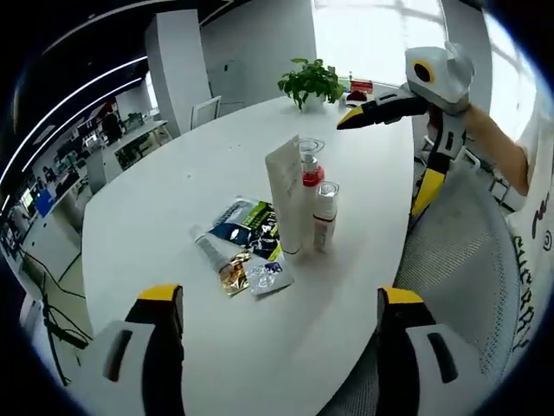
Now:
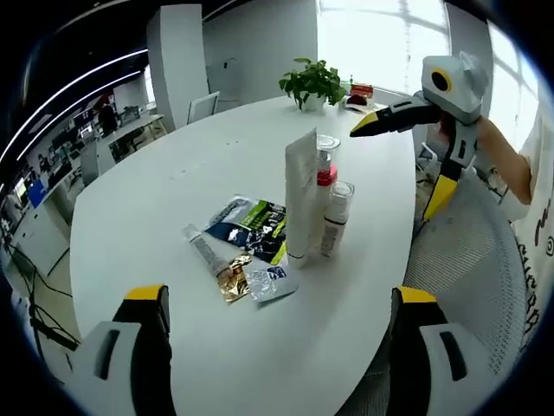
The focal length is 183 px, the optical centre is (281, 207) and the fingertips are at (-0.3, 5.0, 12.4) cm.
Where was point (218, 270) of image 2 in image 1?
[220, 267]
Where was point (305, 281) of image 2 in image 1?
[300, 274]
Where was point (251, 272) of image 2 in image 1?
[250, 268]
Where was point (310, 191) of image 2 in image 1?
[295, 192]
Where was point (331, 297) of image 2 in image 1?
[327, 289]
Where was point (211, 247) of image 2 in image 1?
[214, 246]
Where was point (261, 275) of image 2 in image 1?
[259, 270]
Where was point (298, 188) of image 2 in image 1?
[283, 191]
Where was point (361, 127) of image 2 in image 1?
[346, 120]
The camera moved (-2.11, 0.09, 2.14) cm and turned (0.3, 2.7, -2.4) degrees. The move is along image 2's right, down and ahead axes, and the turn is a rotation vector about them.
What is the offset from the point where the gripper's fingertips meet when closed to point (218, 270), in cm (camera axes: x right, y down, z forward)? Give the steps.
Same point in image 1: (220, 267)
Lens distortion: small
Corrected for the turn = (220, 267) rotated by (-0.3, -2.7, 2.4) degrees = (208, 266)
Parallax in x = 208 − 218 = -10 px
Pixels from centre = 208 − 281 = -73 px
Depth = (focal length × move right − pixels from centre × move ahead) ÷ parallax = (183 × (-2.11) − (-73) × 2.14) ÷ (-10) = (-386.13 − (-156.22)) ÷ (-10) = -229.91 ÷ (-10) = 23.0 cm
Right of the camera ≈ -8.6 cm
Down from the camera ≈ 8.7 cm
From the fingertips = (right, down, depth) − fingertips = (-8.6, 8.7, 23.0) − (-0.3, 5.0, 12.4) = (-8.3, 3.7, 10.6) cm
Between the fingers? no
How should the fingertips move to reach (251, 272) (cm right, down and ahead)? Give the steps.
Same point in image 1: (250, 268)
Lens distortion: too large to triangulate
Estimated depth ≈ 24.7 cm
Right of the camera ≈ -4.2 cm
Down from the camera ≈ 9.3 cm
From the fingertips = (right, down, depth) − fingertips = (-4.2, 9.3, 24.7) − (-0.3, 5.0, 12.4) = (-3.9, 4.3, 12.3) cm
Between the fingers? no
